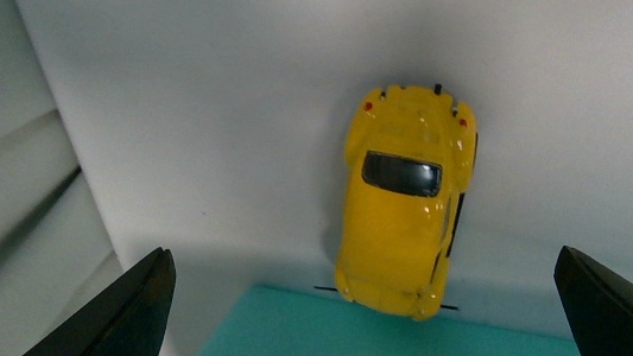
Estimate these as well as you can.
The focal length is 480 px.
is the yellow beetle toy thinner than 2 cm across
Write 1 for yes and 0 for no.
0
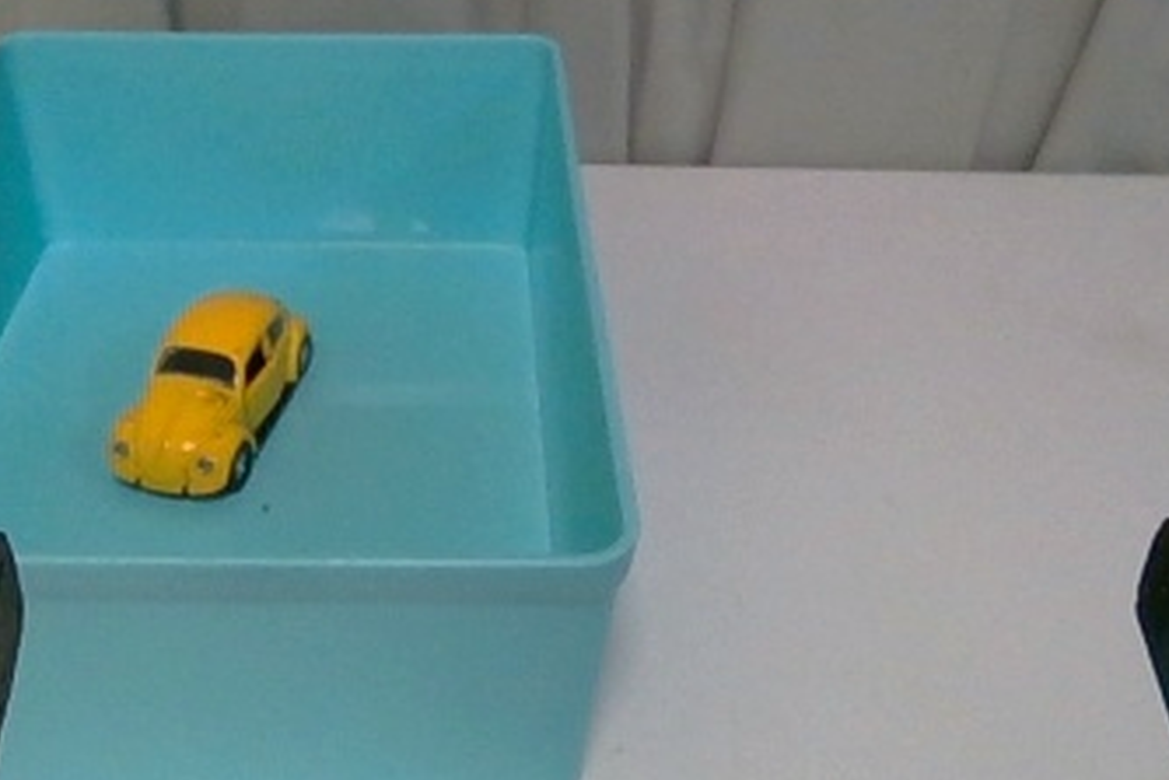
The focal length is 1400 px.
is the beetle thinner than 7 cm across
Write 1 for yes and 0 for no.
1
